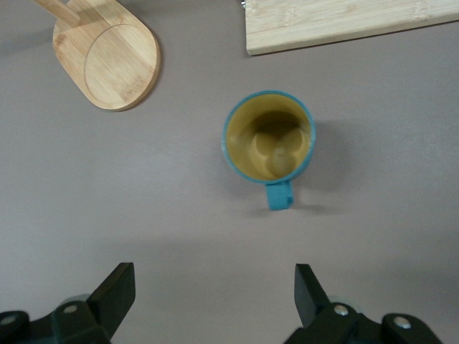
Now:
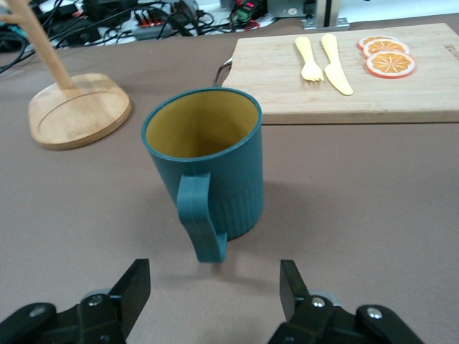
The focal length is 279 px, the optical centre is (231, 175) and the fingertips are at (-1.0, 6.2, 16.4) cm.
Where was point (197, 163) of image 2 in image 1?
[277, 180]
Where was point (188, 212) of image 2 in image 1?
[275, 205]
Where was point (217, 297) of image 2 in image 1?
[290, 219]
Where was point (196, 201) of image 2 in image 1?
[281, 201]
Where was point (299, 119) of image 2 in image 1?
[335, 39]
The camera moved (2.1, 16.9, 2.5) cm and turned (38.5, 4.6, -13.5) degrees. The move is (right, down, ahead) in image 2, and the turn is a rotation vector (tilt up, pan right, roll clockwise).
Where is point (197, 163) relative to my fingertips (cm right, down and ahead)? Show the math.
Match in image 1: (277, 180)
Lens distortion: small
With the camera's turn undone = (277, 180) rotated by (-38.5, -4.6, 13.5) degrees = (234, 415)
Parallax in y = 415 − 163 = 252 px
Pixels from centre = 415 − 175 = 240 px
Depth = (focal length × move down − pixels from centre × move ahead) / parallax = (279 × 16.9 − 240 × 2.5) / 252 = (4715.1 − 600) / 252 = 4115.1 / 252 = 16.3 cm
Right of the camera = (x − centre x) × depth / focal length = (197 − 231) × 16.3 / 279 = -2.0 cm
Down from the camera = (y − centre y) × depth / focal length = (163 − 175) × 16.3 / 279 = -0.7 cm
Offset = (right, down, depth) − fingertips = (-2.0, -0.7, 16.3) − (-1.0, 6.2, 16.4) = (-1.0, -6.9, -0.1) cm
Would the fingertips close on that exact spot? no
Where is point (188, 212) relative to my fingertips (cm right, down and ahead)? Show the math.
Match in image 1: (275, 205)
Lens distortion: small
With the camera's turn undone = (275, 205) rotated by (-38.5, -4.6, 13.5) degrees = (224, 459)
Parallax in y = 459 − 212 = 247 px
Pixels from centre = 459 − 175 = 284 px
Depth = (focal length × move down − pixels from centre × move ahead) / parallax = (279 × 16.9 − 284 × 2.5) / 247 = (4715.1 − 710) / 247 = 4005.1 / 247 = 16.2 cm
Right of the camera = (x − centre x) × depth / focal length = (188 − 231) × 16.2 / 279 = -2.5 cm
Down from the camera = (y − centre y) × depth / focal length = (212 − 175) × 16.2 / 279 = 2.1 cm
Offset = (right, down, depth) − fingertips = (-2.5, 2.1, 16.2) − (-1.0, 6.2, 16.4) = (-1.5, -4.1, -0.2) cm
Would the fingertips close on that exact spot? no
